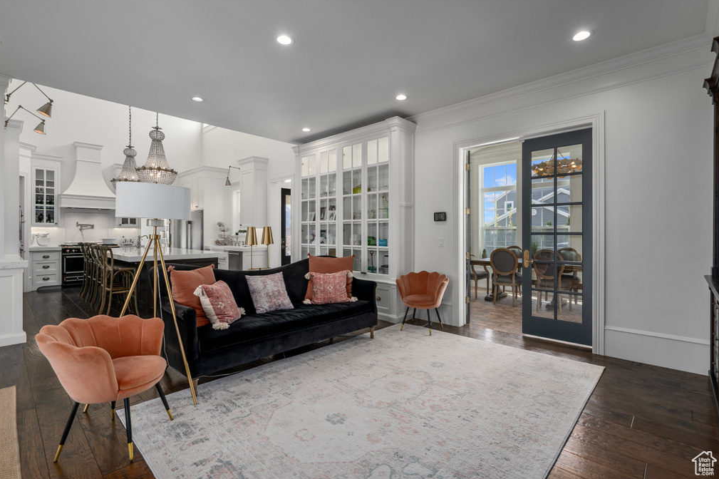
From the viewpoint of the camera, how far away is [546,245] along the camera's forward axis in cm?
400

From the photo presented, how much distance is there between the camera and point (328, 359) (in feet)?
11.2

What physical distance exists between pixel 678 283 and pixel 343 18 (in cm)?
356

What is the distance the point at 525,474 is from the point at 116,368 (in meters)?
2.28

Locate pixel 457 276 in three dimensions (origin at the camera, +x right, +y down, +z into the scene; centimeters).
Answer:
(125, 46, 461)

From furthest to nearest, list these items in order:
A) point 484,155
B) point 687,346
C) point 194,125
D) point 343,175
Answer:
point 194,125 → point 484,155 → point 343,175 → point 687,346

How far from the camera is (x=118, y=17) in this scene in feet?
8.74

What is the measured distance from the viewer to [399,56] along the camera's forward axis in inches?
130

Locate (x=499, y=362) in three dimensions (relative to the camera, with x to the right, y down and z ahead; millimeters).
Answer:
(1287, 1126, 3338)

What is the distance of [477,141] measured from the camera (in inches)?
175

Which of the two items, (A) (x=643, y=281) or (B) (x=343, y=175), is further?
(B) (x=343, y=175)

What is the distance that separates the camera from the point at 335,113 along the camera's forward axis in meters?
4.85

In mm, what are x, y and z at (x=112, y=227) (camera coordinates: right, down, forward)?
(-6332, -303, 9317)

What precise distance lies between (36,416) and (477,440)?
2772 mm

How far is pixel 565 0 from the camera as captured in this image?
8.20 feet

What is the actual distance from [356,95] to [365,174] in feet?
3.87

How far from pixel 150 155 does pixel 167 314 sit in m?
4.72

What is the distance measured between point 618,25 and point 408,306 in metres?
3.30

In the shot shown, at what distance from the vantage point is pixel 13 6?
99.8 inches

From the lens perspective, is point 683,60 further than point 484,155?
No

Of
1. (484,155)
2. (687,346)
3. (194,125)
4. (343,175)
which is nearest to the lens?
(687,346)

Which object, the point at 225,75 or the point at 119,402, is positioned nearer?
the point at 119,402

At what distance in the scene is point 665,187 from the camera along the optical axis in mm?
3210
